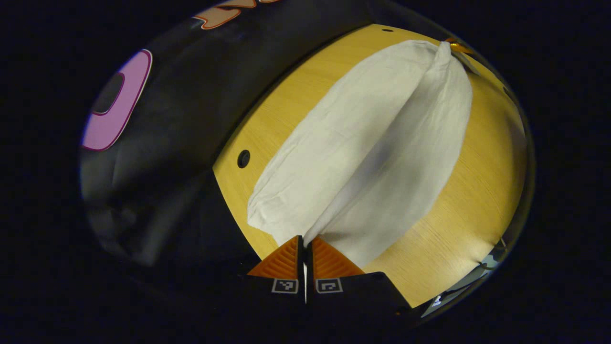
Input: Judging from the image, how far is the point at column 313, row 145 from the white trousers seen at column 363, row 153 in centimeters?
Output: approximately 7.7 cm
Input: Give me the depth of the point at column 278, row 147. Use centimeters.
Output: approximately 27.2 cm
Input: Where along the depth axis is the white trousers seen at column 363, row 153, counting from the camera in centimeters?
Output: approximately 18.1 cm
Input: Is the point at column 295, row 263 in excess of 19 cm from the lens?
Output: no
Input: depth from camera for the point at column 313, row 145
Use centimeters.
Output: approximately 22.5 cm
Input: Which has the lower depth value, the point at column 355, row 218 or the point at column 292, row 145?
Output: the point at column 355, row 218
Input: How far is the point at column 360, row 157 from me, looking through this camera in centimeters?
Output: approximately 18.2 cm
